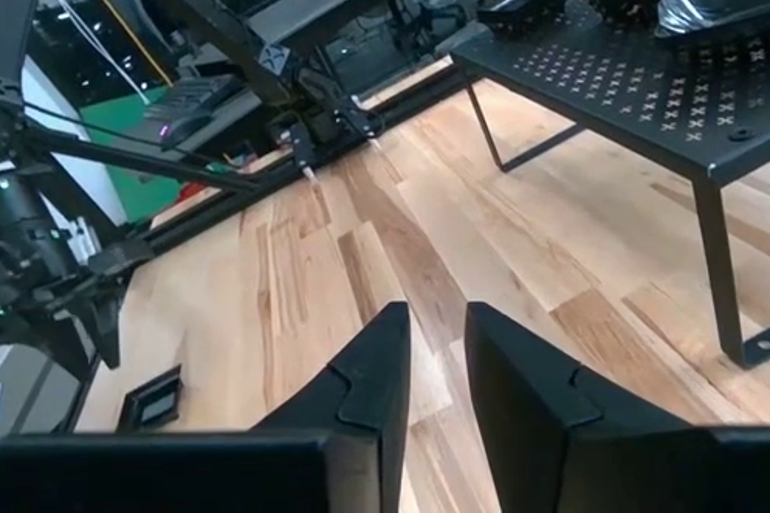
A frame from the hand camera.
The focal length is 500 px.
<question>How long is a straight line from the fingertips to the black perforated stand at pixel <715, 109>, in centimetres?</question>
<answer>19.7 centimetres.</answer>
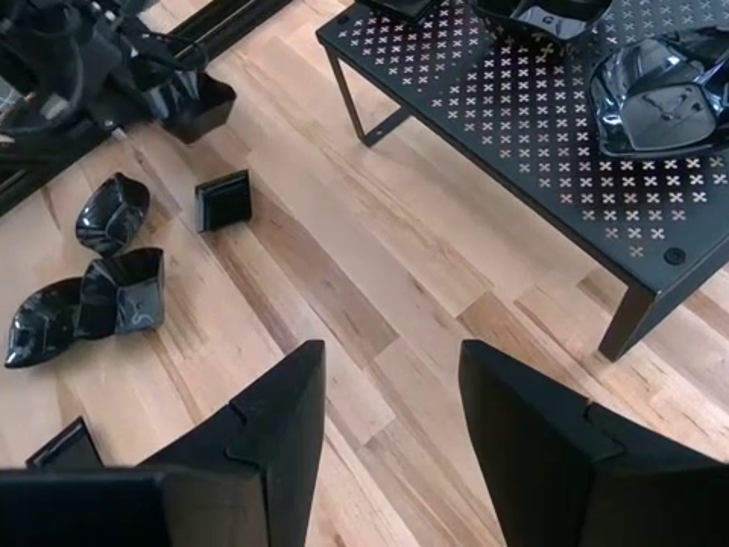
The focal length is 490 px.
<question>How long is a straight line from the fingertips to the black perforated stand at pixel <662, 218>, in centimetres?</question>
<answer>22.7 centimetres.</answer>
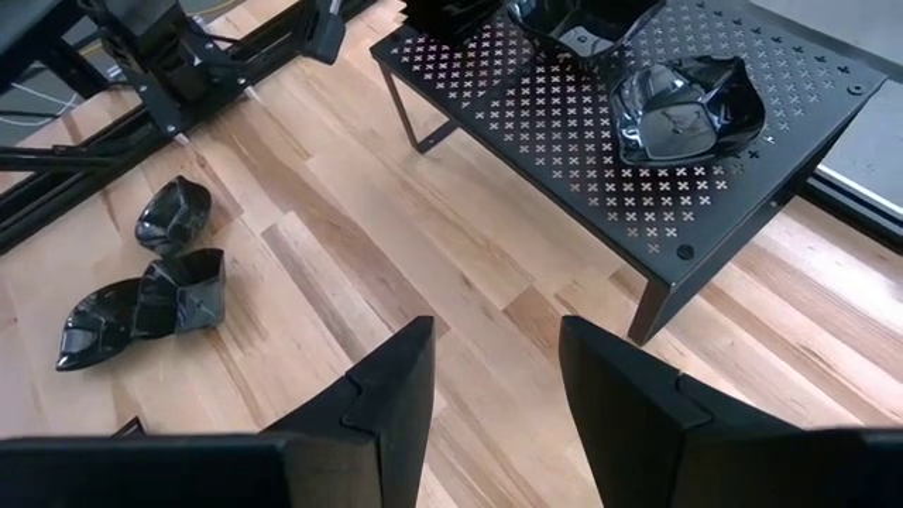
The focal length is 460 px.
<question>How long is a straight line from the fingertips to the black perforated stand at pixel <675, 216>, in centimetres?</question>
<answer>21.7 centimetres.</answer>
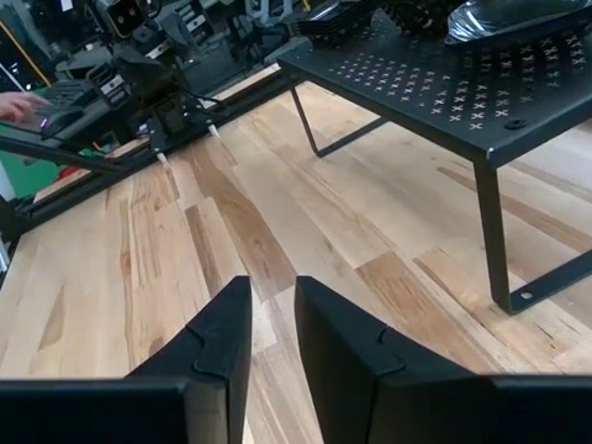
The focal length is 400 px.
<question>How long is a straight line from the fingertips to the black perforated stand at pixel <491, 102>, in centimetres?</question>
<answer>19.6 centimetres.</answer>
